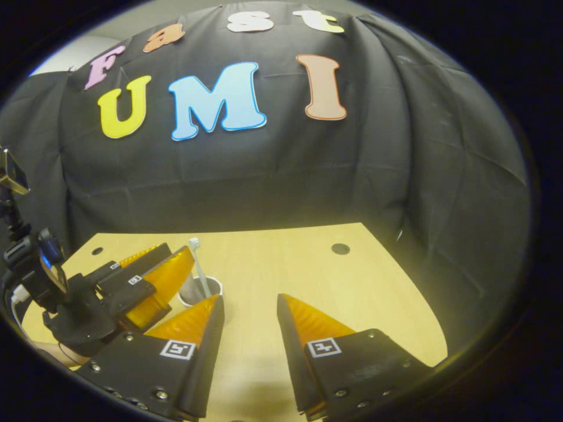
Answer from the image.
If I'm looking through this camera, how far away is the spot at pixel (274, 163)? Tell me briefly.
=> The spot at pixel (274, 163) has a depth from the camera of 0.62 metres.
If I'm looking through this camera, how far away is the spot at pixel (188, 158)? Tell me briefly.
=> The spot at pixel (188, 158) has a depth from the camera of 0.61 metres.
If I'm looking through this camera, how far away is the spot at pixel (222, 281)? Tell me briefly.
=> The spot at pixel (222, 281) has a depth from the camera of 0.39 metres.
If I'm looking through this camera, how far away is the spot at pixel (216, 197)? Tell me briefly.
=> The spot at pixel (216, 197) has a depth from the camera of 0.66 metres.
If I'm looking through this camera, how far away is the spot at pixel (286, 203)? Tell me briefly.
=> The spot at pixel (286, 203) has a depth from the camera of 0.68 metres.
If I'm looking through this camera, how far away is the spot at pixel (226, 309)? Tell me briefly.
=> The spot at pixel (226, 309) has a depth from the camera of 0.31 metres.
